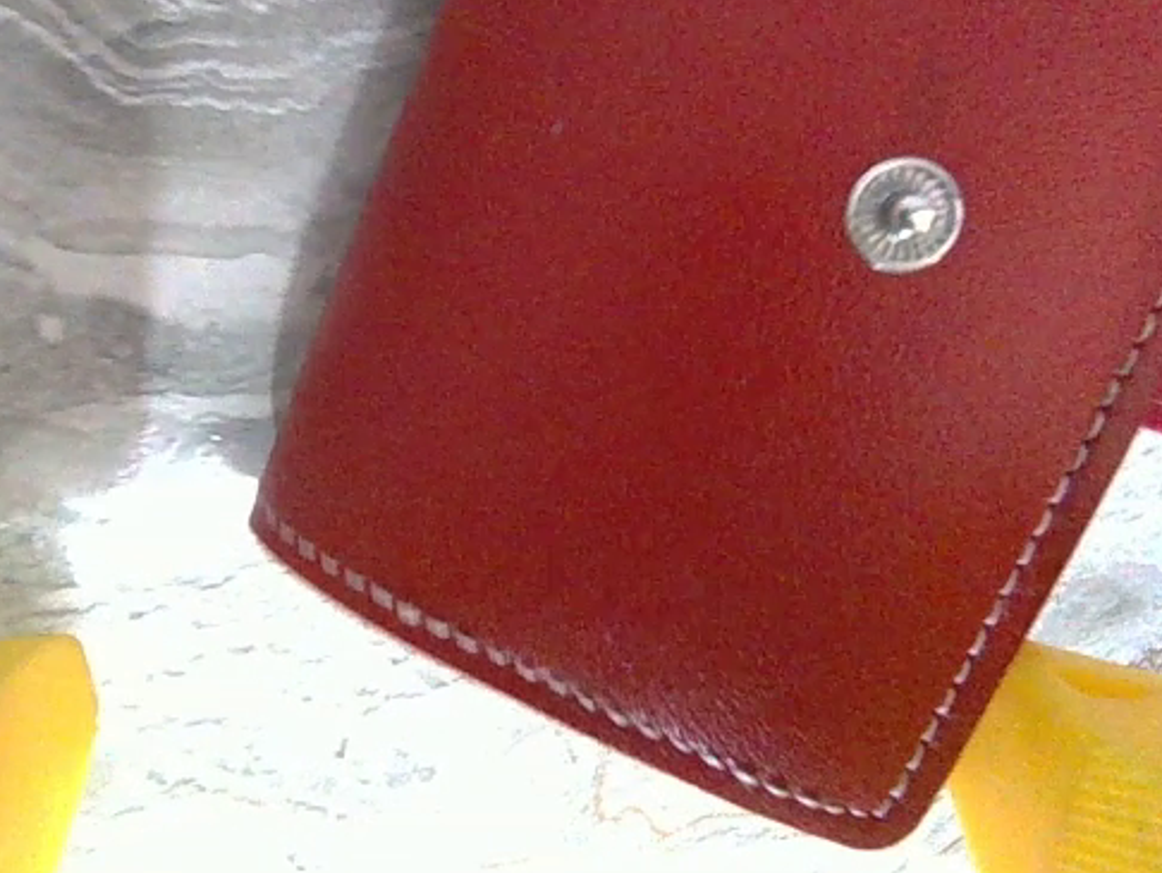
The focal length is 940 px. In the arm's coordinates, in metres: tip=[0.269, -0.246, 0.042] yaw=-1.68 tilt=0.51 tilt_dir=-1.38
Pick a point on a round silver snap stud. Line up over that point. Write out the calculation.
Round silver snap stud: pixel (904, 211)
Going straight down, the gripper lands at: (512, 689)
Error right in the picture ≈ 0.026 m
Error up in the picture ≈ 0.048 m
Picture right, in the arm's axes = (cos(yaw), sin(yaw)) = (cos(-1.68), sin(-1.68)) = (-0.109, -0.994)
Picture up, in the arm's axes = (-sin(yaw), cos(yaw)) = (0.994, -0.109)
Move = error right * picture right + error up * picture up = 0.026 * (-0.109, -0.994) + 0.048 * (0.994, -0.109) = (0.045, -0.031) m
New position = tip + move = (0.269, -0.246) + (0.045, -0.031) = (0.314, -0.277) m
Length of the move = sqrt(0.045^2 + (-0.031)^2) = 0.055 m
Lined up to begin with (within 0.02 m)? 0.055 >= 0.02, so no
